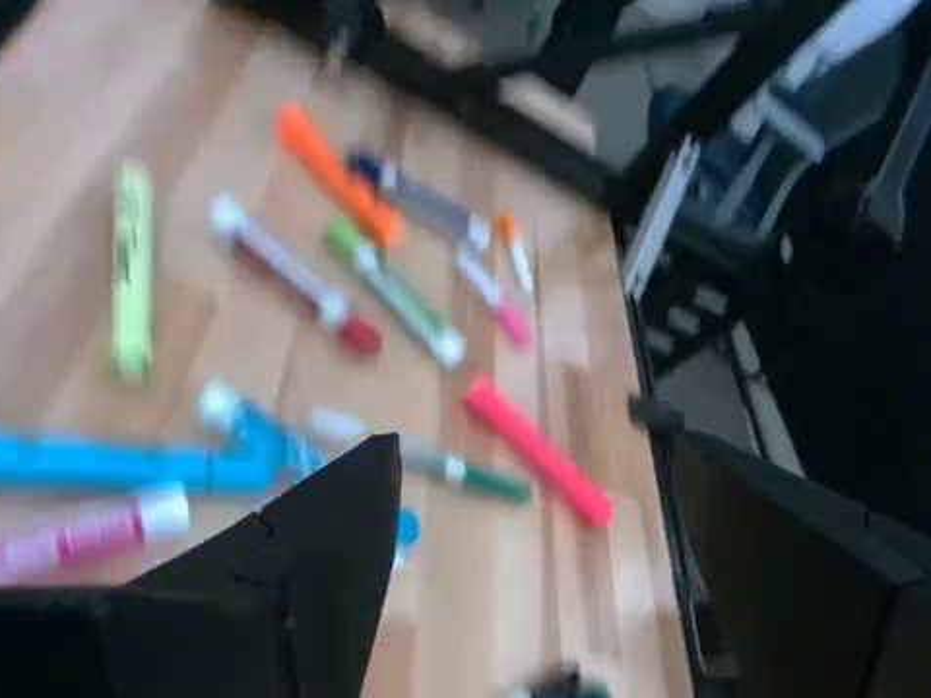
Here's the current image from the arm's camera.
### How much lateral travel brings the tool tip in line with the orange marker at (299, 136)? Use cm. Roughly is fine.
left by 14cm

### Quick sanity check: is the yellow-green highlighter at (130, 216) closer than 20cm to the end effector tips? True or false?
false

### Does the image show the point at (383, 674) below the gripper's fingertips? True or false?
true

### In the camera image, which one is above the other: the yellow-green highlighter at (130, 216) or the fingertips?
the yellow-green highlighter at (130, 216)

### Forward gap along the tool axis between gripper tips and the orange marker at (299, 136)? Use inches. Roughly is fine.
14in

